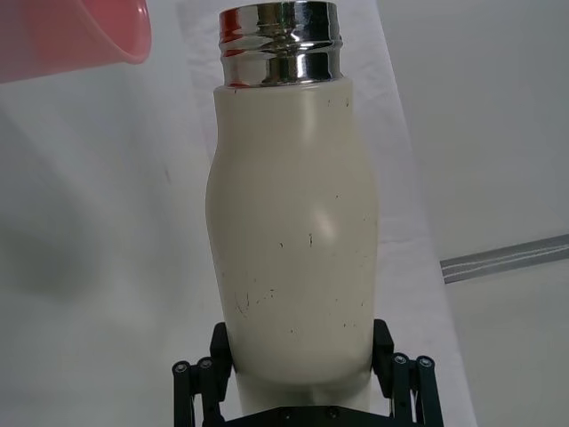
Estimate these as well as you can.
> Estimate depth: point x=20, y=159. (in millimeters) Return JSON.
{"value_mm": 169}
> closest to cam between point x=481, y=273 and point x=76, y=377? Return JSON.
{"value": "point x=76, y=377"}
> Would point x=404, y=409 be more than 210 millimetres from the camera in this shot? Return JSON.
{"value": false}
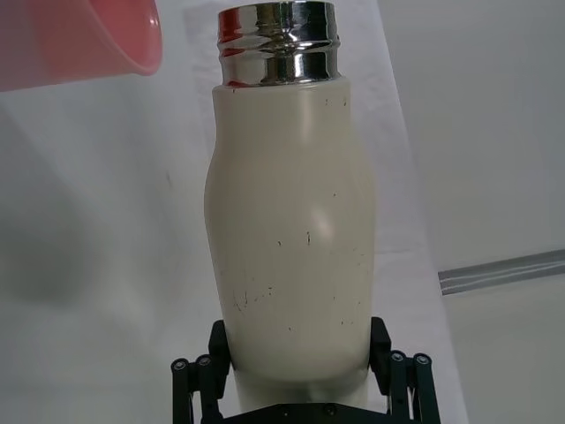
> Estimate depth: point x=133, y=346. (in millimeters) Return JSON.
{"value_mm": 225}
> closest to cam between point x=546, y=268 and point x=369, y=198? Return JSON.
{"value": "point x=369, y=198"}
> Would point x=120, y=160 be more than 120 millimetres from the camera in this shot? Return JSON.
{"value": true}
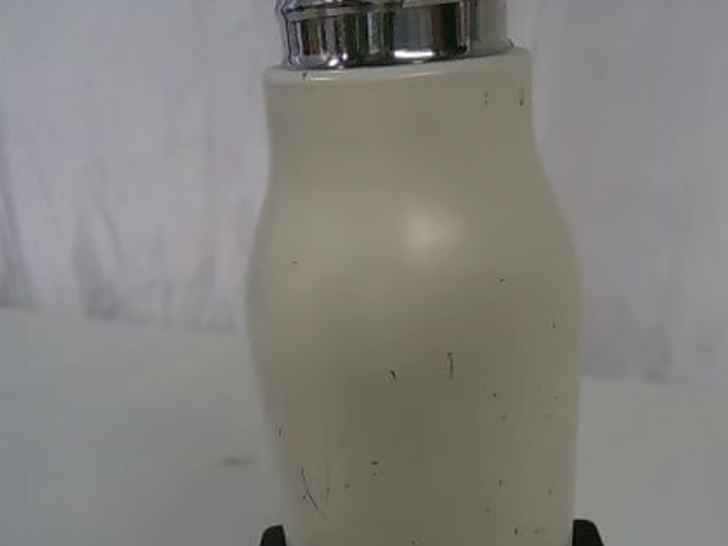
> Estimate depth: point x=106, y=248. (in millimeters) Return JSON.
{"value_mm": 684}
> closest to cam between point x=345, y=404 and point x=708, y=110? Return JSON.
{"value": "point x=345, y=404"}
> Would point x=300, y=40 be more than 170 millimetres from the camera in this shot? Return JSON.
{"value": false}
